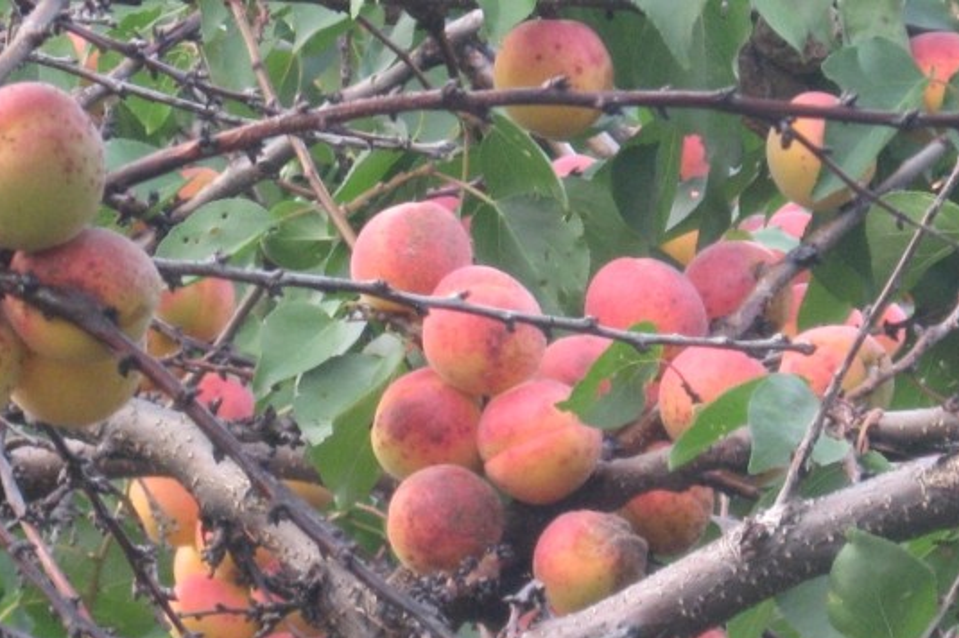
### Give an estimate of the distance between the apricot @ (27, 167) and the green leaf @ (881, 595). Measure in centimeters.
That's roughly 30.2 cm.

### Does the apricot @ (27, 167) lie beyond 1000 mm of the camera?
no

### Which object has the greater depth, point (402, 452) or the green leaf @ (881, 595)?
Point (402, 452) is the more distant one.

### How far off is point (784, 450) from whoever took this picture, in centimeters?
Somewhere near 85.7 cm.

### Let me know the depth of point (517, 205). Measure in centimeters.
Looks like 108.4 cm.

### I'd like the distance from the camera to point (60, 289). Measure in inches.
Roughly 29.5 in from the viewpoint.

